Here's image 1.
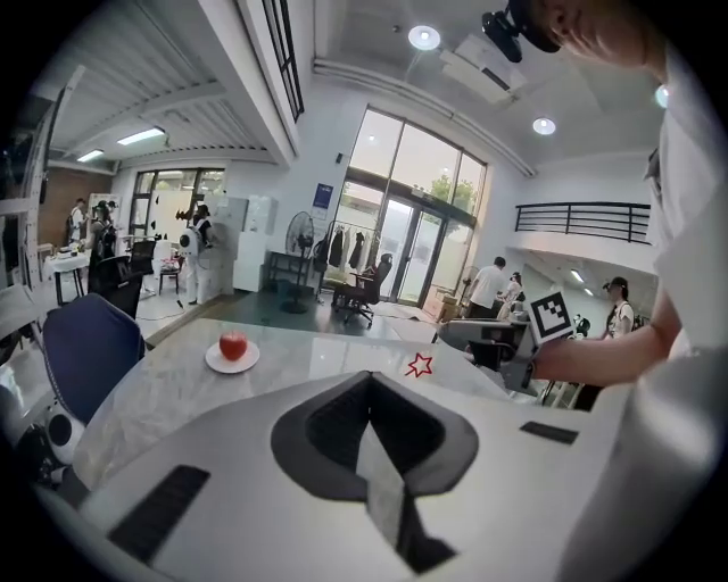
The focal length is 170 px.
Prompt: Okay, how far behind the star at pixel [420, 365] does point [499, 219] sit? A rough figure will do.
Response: That's about 3.1m.

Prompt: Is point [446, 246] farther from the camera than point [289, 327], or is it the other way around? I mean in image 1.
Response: Point [446, 246] is deeper.

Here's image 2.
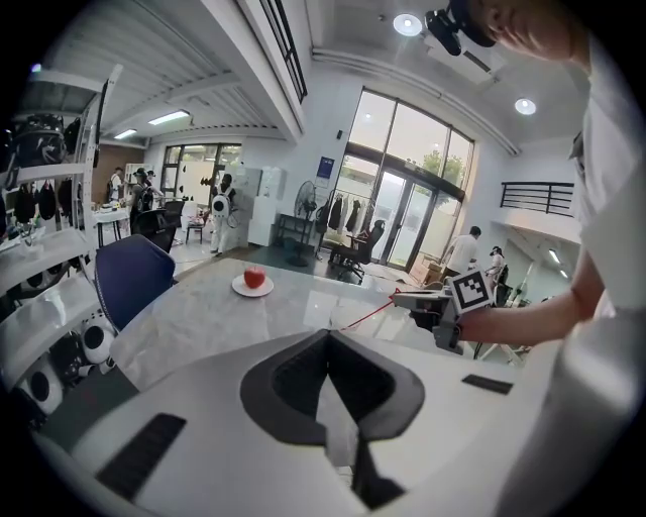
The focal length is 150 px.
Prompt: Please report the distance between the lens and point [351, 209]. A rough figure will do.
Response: Point [351, 209] sits about 3.2m away.

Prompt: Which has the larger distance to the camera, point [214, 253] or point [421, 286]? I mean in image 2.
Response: point [421, 286]

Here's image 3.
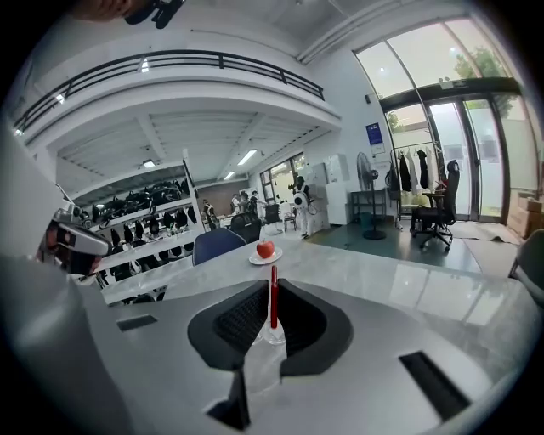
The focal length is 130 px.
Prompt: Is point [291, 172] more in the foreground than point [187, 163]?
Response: no

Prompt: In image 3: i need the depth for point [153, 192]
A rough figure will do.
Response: 1.0m.

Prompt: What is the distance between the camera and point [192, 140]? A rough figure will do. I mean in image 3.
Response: Around 2.3m.

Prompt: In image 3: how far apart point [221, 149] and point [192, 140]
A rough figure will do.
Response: I get 1.0m.

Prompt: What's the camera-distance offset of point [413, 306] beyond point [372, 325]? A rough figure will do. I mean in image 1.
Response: Depth difference is 1.5m.

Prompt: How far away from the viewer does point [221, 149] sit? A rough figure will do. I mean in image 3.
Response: It's about 3.2m away.

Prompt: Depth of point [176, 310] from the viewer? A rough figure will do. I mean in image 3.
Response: Somewhere near 0.3m.

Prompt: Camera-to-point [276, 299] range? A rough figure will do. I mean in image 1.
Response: Somewhere near 2.6m.

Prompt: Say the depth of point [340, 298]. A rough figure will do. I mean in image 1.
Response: About 3.0m from the camera.

